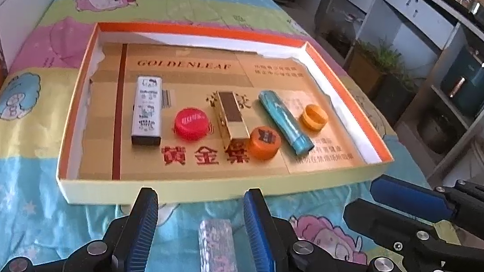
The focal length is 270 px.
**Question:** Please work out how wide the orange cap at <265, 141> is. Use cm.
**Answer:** 2.8 cm

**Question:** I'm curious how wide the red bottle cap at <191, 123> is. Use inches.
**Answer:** 1.2 in

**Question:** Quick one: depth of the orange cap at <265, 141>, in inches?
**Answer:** 9.4 in

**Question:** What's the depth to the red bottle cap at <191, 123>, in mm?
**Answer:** 237 mm

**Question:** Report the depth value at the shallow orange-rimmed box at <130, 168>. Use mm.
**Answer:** 208 mm

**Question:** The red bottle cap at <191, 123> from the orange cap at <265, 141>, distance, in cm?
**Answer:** 6.7 cm

